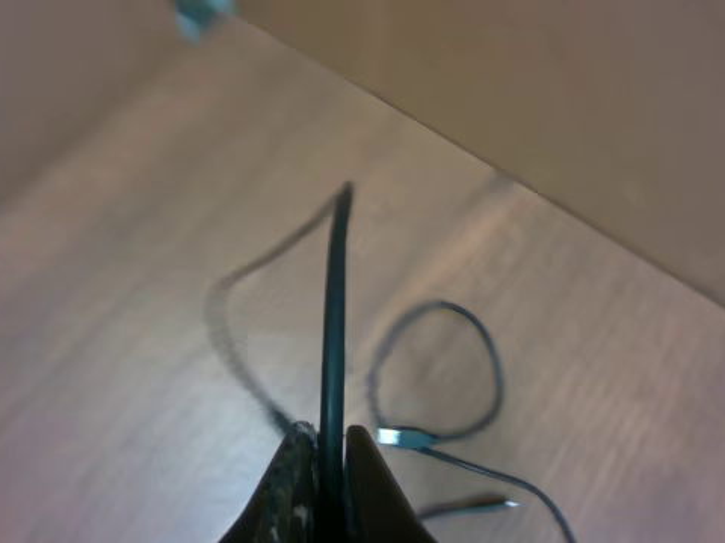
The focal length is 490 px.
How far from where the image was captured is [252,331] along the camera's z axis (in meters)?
0.440

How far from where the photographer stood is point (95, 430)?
0.402 m

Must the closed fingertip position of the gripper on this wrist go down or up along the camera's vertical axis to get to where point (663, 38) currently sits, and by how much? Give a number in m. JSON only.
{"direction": "up", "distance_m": 0.192}

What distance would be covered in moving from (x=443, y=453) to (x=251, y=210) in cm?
28.6

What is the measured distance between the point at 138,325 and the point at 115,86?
10.80 inches

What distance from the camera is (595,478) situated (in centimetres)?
41.2

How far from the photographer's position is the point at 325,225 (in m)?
0.482

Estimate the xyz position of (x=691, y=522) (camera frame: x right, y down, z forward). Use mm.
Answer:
(264, 202, 404)

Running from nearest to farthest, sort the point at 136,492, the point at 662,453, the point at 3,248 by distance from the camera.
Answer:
1. the point at 136,492
2. the point at 662,453
3. the point at 3,248

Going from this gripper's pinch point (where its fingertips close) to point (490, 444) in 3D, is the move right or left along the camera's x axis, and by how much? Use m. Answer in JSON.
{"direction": "right", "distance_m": 0.111}

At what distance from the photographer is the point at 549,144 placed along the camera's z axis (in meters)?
0.463

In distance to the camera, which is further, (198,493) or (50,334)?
(50,334)

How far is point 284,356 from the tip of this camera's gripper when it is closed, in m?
0.348

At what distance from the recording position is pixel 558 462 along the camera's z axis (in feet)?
1.360

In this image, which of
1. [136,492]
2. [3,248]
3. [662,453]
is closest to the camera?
[136,492]

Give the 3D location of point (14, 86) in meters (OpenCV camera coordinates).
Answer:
(-0.315, -0.167, 0.424)

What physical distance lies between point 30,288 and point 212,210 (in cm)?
18.3

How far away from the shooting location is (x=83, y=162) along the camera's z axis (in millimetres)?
494

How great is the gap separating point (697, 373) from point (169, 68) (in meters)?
0.618

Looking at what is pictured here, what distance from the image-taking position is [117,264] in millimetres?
456

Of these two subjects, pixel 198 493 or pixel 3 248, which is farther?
pixel 3 248

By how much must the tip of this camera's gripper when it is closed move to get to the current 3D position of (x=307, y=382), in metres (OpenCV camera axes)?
(-0.044, 0.062, 0.332)

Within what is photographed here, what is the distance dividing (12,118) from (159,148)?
5.18 inches

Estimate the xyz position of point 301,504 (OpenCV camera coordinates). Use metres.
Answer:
(-0.008, 0.031, 0.064)

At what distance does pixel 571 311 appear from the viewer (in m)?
0.463

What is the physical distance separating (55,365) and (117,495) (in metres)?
0.127
